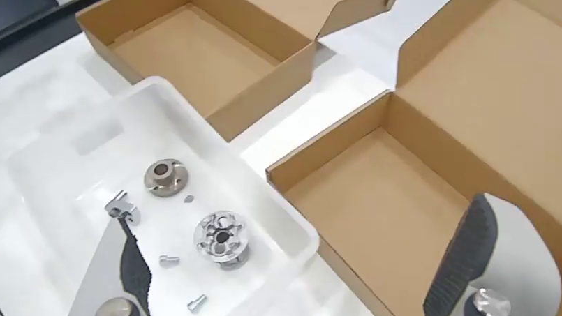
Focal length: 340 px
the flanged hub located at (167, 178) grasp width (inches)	2.0
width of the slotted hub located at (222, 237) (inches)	2.1
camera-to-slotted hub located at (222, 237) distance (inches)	14.3
